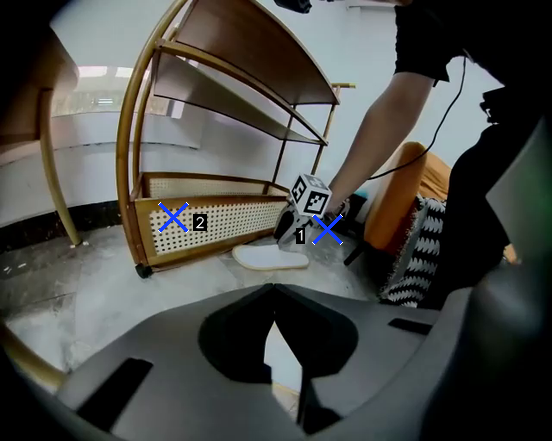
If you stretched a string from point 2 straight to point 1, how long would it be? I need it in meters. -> 0.871
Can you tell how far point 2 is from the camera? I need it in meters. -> 0.224
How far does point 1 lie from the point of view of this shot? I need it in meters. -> 0.876
